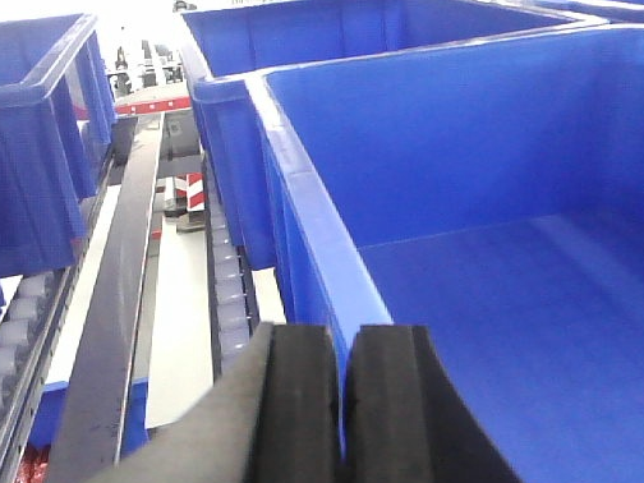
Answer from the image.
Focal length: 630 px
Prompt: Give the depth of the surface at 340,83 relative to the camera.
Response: The surface at 340,83 has a depth from the camera of 47.3 centimeters.

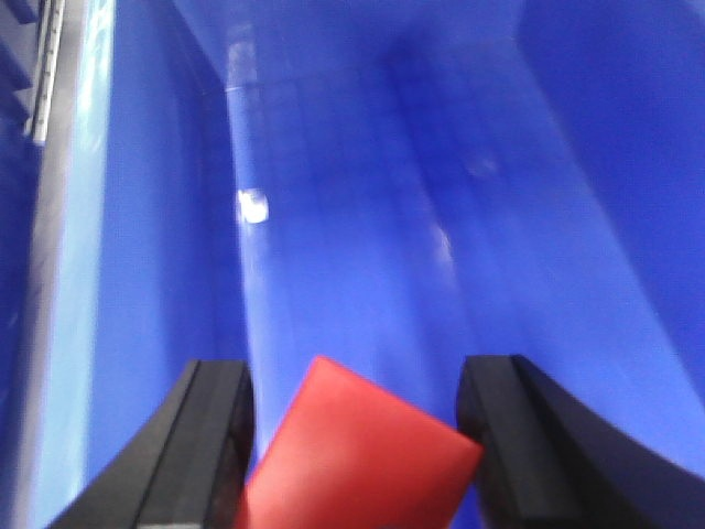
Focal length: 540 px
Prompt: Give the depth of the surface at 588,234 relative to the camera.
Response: The surface at 588,234 has a depth from the camera of 41.7 centimeters.

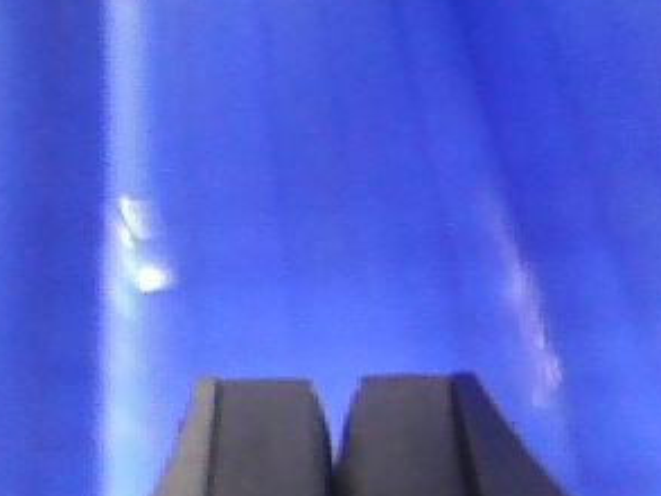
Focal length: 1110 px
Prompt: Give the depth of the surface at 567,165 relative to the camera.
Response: The surface at 567,165 has a depth from the camera of 45.5 centimeters.

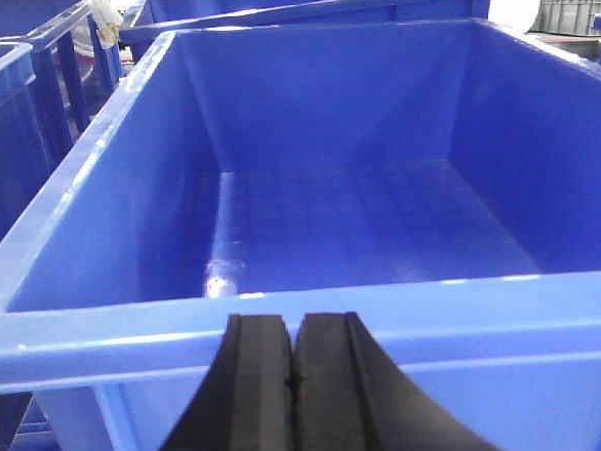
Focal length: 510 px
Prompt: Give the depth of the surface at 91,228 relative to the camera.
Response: The surface at 91,228 has a depth from the camera of 23.9 centimeters.

